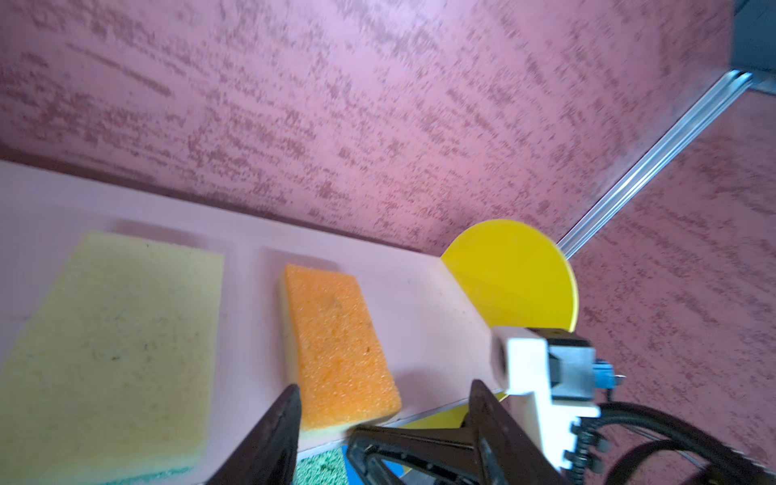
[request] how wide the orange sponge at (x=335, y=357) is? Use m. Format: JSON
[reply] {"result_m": 0.068}
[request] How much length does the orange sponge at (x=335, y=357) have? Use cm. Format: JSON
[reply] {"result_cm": 11.2}
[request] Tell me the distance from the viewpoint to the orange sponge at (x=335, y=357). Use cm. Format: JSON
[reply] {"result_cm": 18.3}
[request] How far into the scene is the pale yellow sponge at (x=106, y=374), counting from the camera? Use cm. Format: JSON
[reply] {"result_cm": 11.3}
